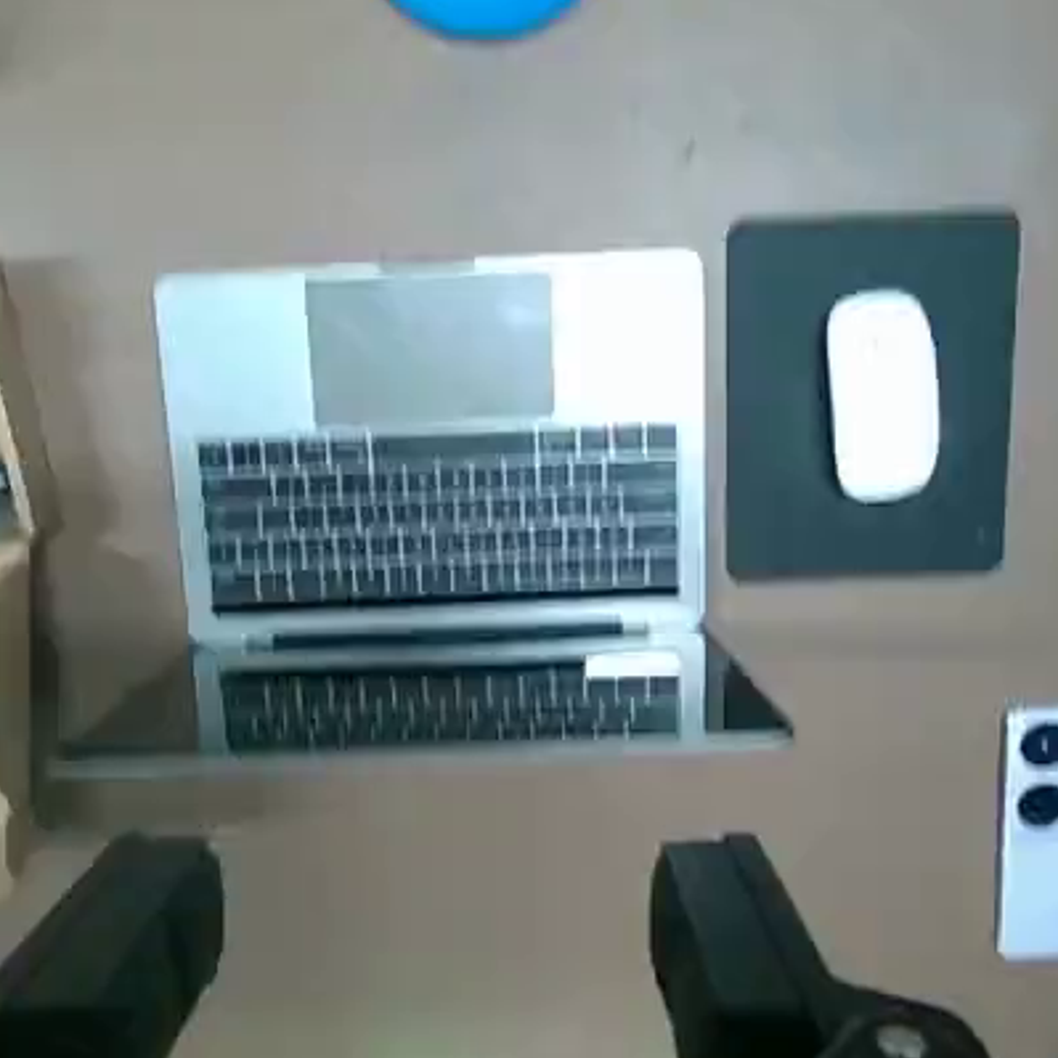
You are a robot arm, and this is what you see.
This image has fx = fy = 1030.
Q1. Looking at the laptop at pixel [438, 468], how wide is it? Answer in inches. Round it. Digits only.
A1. 12

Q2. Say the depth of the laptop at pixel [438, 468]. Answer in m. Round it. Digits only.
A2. 0.59

